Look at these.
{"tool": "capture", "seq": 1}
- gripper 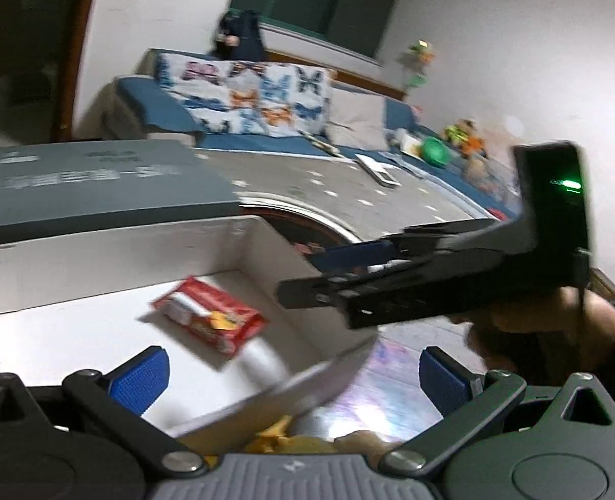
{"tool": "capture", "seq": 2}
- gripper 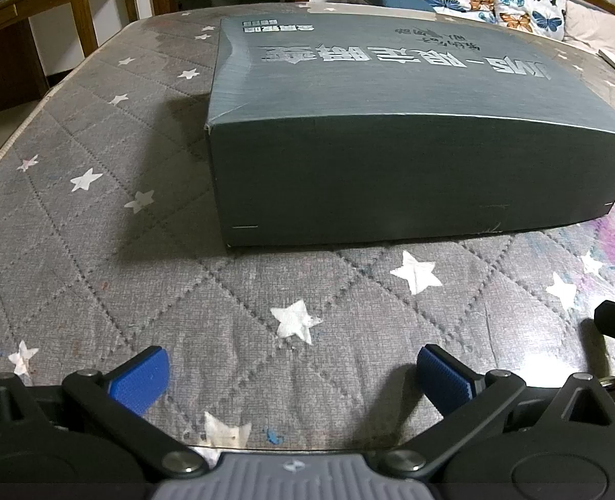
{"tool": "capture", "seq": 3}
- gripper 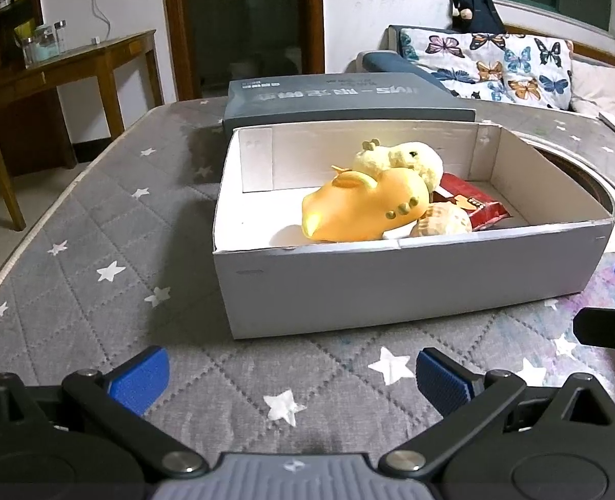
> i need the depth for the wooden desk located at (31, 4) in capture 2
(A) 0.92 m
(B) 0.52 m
(A)
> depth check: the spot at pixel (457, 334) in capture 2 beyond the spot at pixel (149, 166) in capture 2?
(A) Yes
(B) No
(B)
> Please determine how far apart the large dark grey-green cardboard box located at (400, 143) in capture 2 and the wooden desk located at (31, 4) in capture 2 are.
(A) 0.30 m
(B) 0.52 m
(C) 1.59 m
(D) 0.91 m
(C)
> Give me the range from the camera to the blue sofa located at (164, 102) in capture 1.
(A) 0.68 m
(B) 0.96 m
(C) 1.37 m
(C)
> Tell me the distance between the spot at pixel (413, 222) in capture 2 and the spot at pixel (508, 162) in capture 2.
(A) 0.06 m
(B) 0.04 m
(A)
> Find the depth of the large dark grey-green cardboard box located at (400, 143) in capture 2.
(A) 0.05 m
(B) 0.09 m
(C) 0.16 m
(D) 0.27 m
(C)
